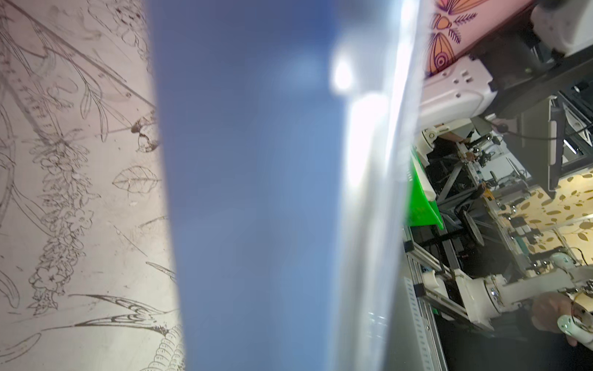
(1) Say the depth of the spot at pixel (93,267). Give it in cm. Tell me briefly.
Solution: The camera is 22.1 centimetres from the spot at pixel (93,267).
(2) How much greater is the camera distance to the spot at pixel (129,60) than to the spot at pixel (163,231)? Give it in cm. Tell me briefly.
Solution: It's 6.6 centimetres farther away.
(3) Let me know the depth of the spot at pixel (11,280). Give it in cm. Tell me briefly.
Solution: 18.3 centimetres, roughly.
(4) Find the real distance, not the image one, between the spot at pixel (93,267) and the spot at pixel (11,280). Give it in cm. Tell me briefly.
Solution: About 5.0 centimetres.
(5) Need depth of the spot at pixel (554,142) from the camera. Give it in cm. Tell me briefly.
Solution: I'd estimate 50.3 centimetres.
